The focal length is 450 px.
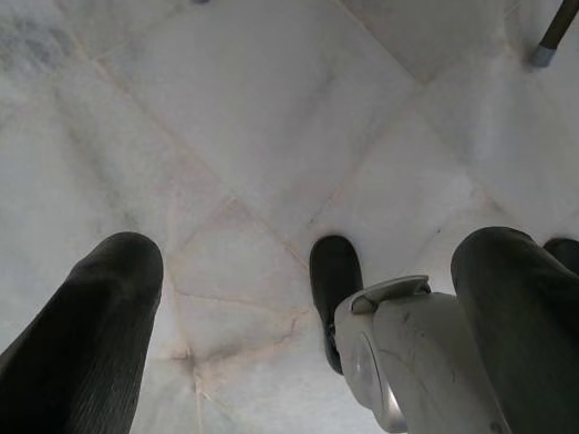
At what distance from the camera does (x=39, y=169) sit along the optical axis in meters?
0.593

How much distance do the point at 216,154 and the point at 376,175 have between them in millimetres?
212

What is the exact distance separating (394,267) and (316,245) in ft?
0.356

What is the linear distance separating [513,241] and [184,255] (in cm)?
53.8

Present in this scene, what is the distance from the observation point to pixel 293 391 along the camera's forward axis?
602 mm

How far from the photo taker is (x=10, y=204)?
0.595m

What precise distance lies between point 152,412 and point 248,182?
0.341m

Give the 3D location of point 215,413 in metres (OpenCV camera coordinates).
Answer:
(-0.101, 0.268, 0.603)

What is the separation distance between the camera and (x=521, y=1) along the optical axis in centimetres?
59.2

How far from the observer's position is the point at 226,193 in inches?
23.43

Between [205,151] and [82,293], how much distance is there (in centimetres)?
53.5

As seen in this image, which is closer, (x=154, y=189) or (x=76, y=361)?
(x=76, y=361)

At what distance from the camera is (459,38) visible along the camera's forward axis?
592mm

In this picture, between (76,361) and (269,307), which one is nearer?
(76,361)

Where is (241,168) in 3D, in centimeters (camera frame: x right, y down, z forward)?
(-6.3, -6.3, 59.4)

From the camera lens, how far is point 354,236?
598 mm

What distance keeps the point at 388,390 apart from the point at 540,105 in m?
0.471

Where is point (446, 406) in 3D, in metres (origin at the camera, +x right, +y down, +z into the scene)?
(0.057, 0.069, 0.163)

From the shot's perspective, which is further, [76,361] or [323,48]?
[323,48]

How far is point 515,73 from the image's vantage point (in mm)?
595

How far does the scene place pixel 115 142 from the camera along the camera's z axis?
1.942ft
